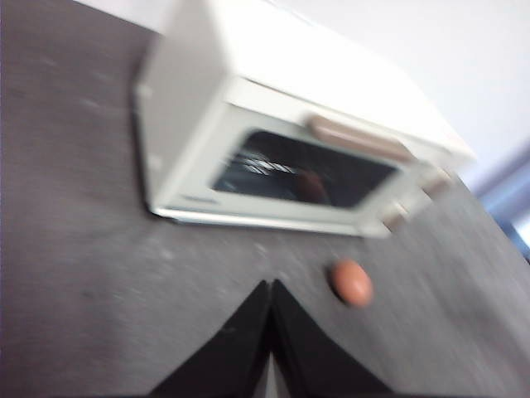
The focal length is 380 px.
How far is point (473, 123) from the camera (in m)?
1.23
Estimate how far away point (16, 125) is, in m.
0.40
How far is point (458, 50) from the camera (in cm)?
96.2
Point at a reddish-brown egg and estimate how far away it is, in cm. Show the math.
Location: (352, 282)
Opposite edges: (339, 296), (364, 271)
Size in the image = √((364 − 339)² + (296 − 271)²) = 35 px
Real size ≈ 4.6 cm
Distance = focal length × real size ÷ size in the image = 380 × 4.6 ÷ 35 = 49.9 cm
